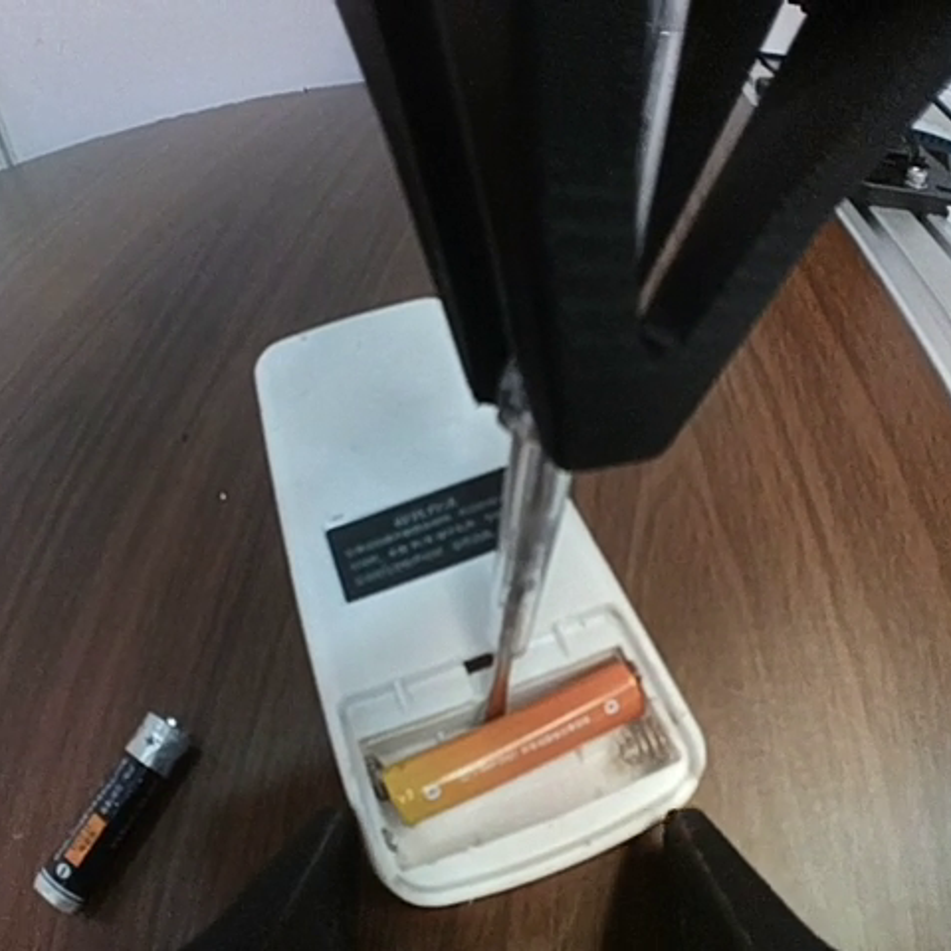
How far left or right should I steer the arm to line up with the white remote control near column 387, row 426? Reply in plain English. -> Measured left/right from the fingertips, the white remote control near column 387, row 426 sits 26 mm to the left.
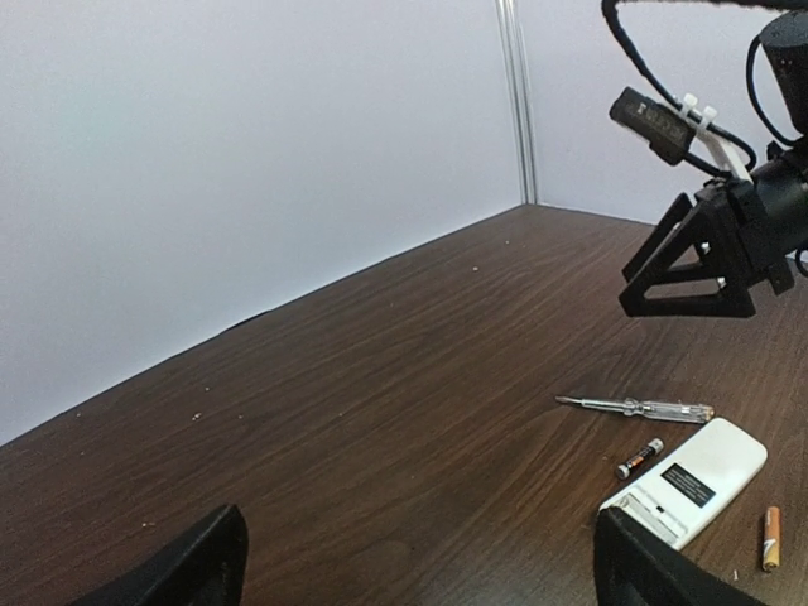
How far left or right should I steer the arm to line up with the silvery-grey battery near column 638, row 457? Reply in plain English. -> Measured left/right from the fingertips, the silvery-grey battery near column 638, row 457 sits 153 mm to the right.
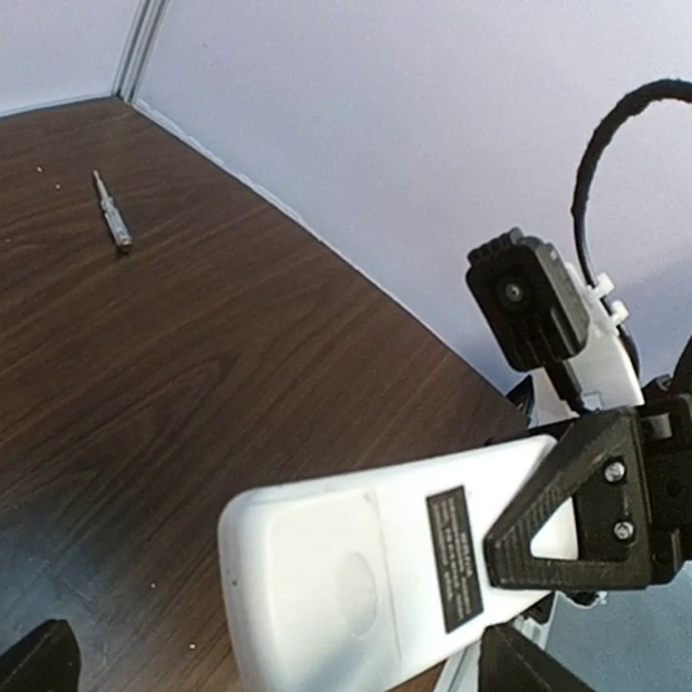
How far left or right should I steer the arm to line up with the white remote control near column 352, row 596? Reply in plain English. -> Measured left/right from the fingertips, the white remote control near column 352, row 596 sits 16 mm to the right.
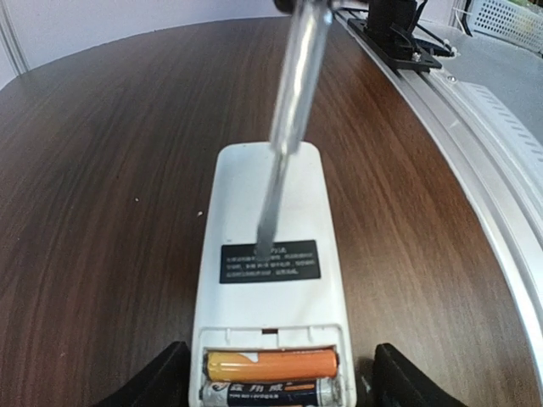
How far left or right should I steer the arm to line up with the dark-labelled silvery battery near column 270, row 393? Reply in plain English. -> Measured left/right from the fingertips, the dark-labelled silvery battery near column 270, row 393 sits 3 mm to the left.
